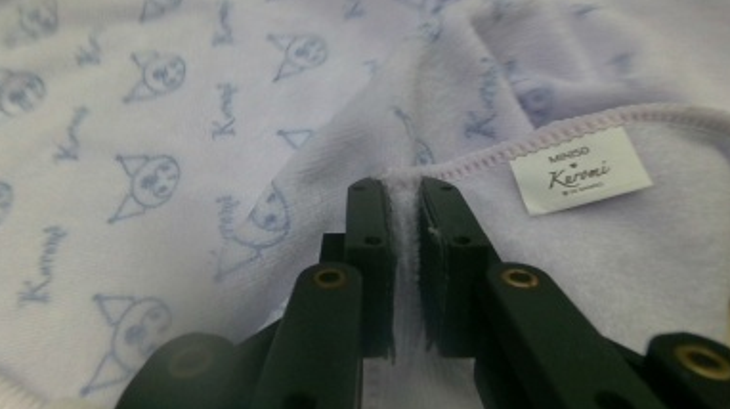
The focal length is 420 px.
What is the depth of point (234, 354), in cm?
6.1
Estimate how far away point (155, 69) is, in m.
0.185
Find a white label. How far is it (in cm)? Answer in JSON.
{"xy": [581, 167], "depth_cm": 13.4}
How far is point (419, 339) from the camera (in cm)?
10.4
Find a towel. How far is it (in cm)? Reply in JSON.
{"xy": [150, 150], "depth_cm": 16.8}
